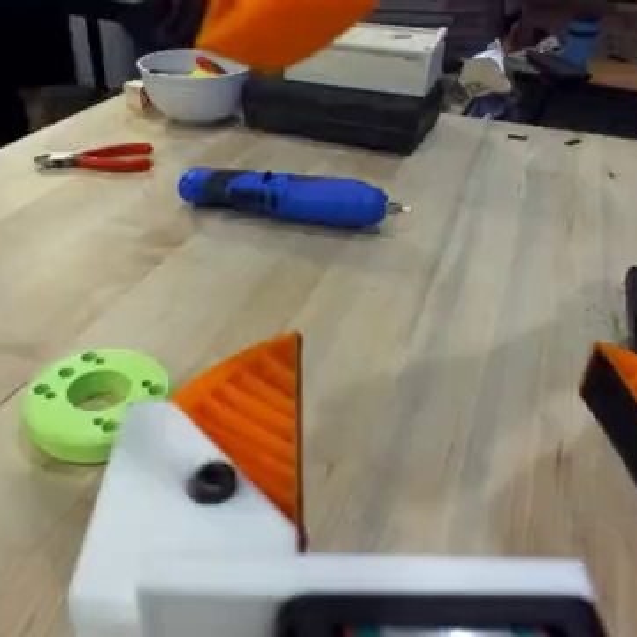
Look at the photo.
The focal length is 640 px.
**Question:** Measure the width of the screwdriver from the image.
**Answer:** ~4.2 cm

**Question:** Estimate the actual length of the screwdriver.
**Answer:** ~23.1 cm

